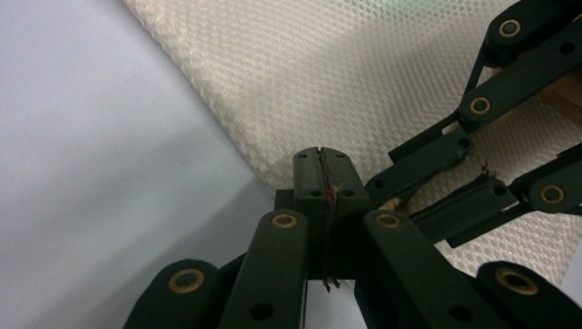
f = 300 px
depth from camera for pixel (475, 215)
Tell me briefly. About 3.7 in from the camera.
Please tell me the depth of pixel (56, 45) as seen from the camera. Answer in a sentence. It's about 4.3 in away.
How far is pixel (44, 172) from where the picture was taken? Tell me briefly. About 3.7 in from the camera.
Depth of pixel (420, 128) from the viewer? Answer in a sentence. The camera is 5.2 in from pixel (420, 128).
